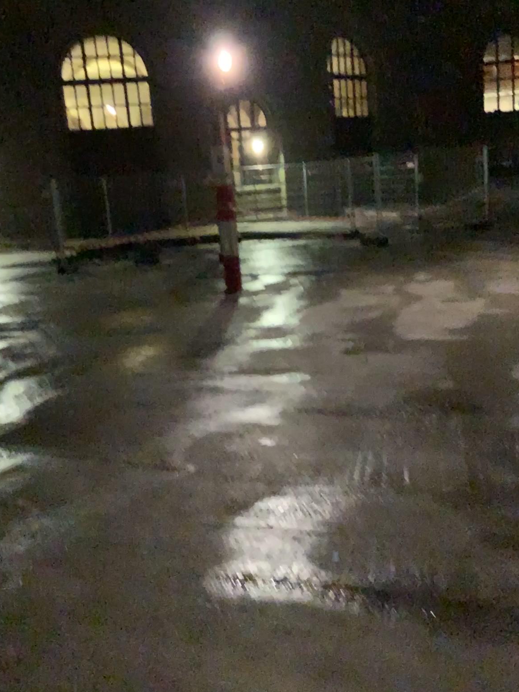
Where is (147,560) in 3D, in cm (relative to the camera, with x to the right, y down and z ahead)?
(-43, 83, 282)

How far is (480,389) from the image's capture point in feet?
15.2

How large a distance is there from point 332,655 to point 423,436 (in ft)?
6.36

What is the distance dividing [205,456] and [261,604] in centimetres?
146

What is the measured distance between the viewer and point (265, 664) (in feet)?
7.06

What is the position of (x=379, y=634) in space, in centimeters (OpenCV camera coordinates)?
(37, 89, 225)

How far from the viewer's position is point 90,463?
154 inches

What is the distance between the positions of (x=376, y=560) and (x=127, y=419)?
92.3 inches

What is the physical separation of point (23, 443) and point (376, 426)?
2083 mm

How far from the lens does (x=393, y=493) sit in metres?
3.25

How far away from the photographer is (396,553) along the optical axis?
8.93ft

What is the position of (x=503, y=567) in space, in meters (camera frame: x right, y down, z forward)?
(0.87, 0.79, 2.57)

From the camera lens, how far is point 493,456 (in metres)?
3.56

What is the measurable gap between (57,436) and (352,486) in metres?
1.97

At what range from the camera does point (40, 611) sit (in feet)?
8.37

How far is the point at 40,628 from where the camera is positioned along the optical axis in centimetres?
245

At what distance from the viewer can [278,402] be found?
15.5 feet
